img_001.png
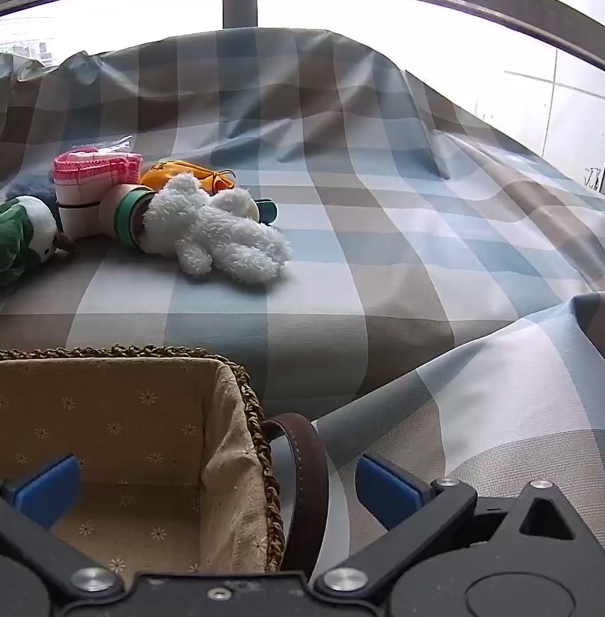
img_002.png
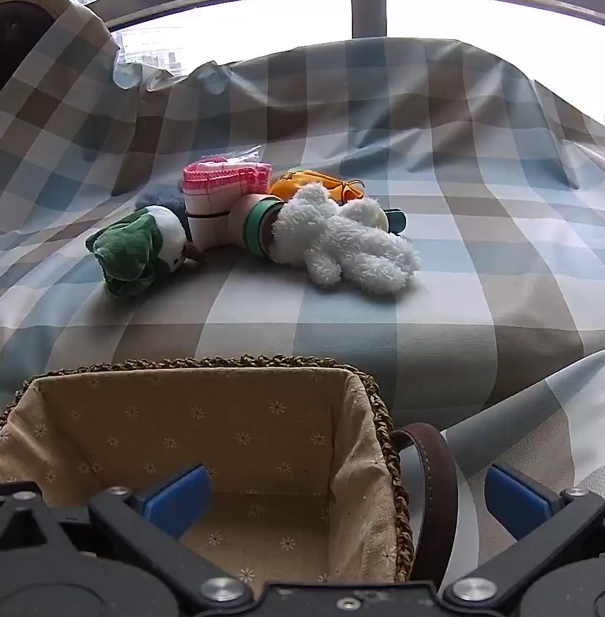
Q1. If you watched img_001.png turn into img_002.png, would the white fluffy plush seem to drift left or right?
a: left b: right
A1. b

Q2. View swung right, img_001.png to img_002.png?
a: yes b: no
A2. b

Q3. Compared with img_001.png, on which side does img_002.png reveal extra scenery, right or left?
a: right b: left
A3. b

